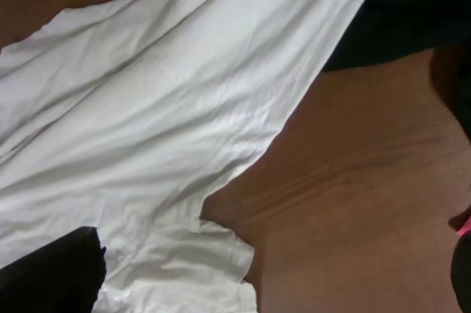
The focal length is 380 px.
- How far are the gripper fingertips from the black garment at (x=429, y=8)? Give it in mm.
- Measured from the fingertips, the black garment at (x=429, y=8) is 288 millimetres away.
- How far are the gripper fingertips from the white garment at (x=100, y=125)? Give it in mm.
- Measured from the fingertips, the white garment at (x=100, y=125) is 389 millimetres away.
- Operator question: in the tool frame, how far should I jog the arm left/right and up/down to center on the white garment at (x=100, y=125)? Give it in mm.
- To center the white garment at (x=100, y=125) on the tool axis, the gripper moves 203 millimetres to the left and 121 millimetres down.
